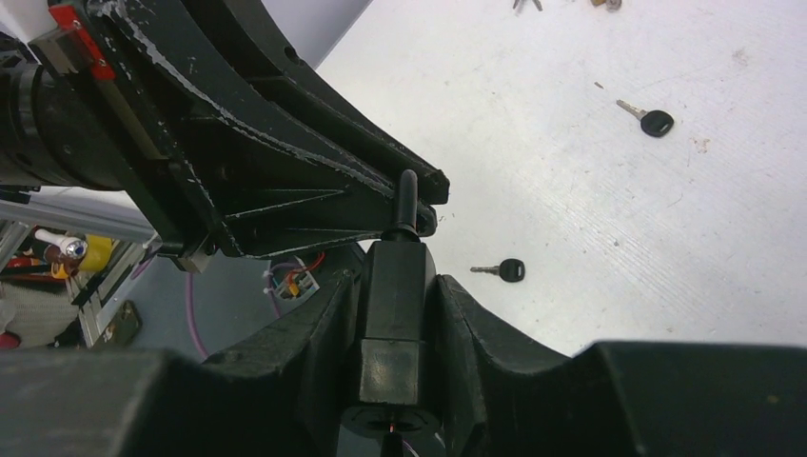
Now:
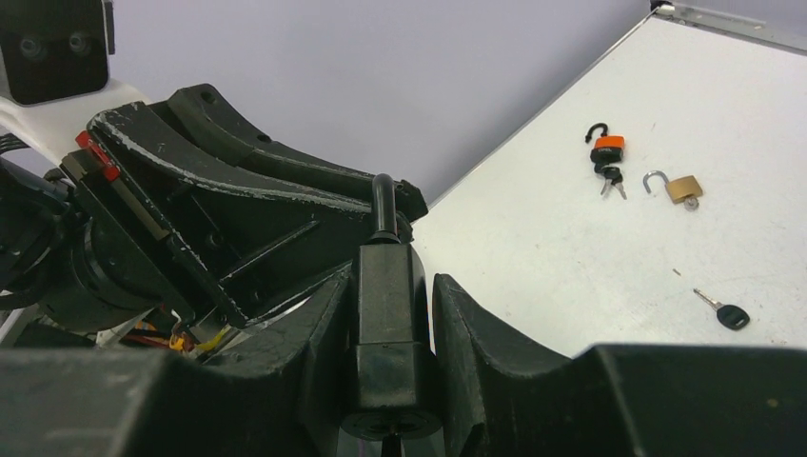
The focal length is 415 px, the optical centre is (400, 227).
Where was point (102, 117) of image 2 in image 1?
moved
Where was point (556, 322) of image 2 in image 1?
[473, 164]
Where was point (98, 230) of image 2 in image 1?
moved
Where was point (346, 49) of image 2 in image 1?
out of view
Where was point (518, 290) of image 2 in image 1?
[429, 137]
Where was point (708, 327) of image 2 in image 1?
[632, 138]
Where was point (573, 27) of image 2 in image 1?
out of view
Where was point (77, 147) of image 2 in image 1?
moved
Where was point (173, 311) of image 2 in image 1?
moved
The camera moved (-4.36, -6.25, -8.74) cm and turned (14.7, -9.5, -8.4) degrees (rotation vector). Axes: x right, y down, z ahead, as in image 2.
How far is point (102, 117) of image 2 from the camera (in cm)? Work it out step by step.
Match in image 1: it moved, so can't triangulate
Depth ~ 14.9 cm
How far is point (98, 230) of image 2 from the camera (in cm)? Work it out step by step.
Match in image 1: it moved, so can't triangulate
Depth ~ 18.3 cm
